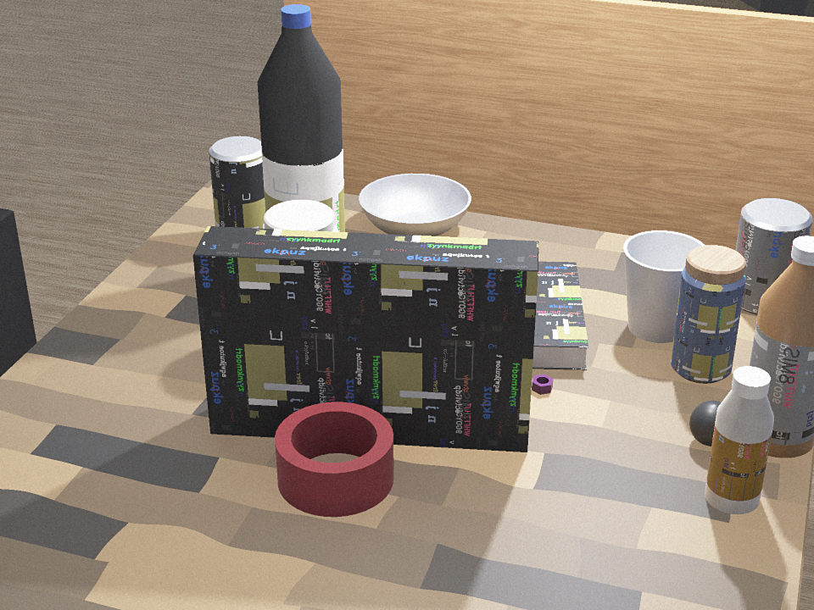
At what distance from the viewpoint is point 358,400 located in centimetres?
119.1

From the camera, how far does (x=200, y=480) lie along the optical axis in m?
1.17

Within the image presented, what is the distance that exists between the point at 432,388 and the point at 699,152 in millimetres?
768

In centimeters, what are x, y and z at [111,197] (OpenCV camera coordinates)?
(-80.7, -29.3, 355.1)

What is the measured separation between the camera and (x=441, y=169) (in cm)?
192.3

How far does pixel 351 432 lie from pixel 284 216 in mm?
250

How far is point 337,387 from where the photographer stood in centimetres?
118.6

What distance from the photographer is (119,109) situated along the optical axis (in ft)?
13.40

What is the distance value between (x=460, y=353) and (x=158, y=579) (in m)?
0.32

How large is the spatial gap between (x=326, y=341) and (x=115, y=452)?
0.748ft

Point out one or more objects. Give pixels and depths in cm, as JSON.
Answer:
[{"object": "bottle", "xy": [740, 444], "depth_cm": 109.1}, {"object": "jar", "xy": [708, 313], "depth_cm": 125.2}]

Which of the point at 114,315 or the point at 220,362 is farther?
the point at 114,315

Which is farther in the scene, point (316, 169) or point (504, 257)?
point (316, 169)

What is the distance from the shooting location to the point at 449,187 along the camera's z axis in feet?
5.28

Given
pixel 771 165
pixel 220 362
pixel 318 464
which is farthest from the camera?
pixel 771 165

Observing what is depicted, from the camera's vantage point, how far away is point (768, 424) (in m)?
1.09

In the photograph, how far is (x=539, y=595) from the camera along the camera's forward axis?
3.425 feet

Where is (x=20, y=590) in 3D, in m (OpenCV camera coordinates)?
(-0.312, 0.231, 1.049)
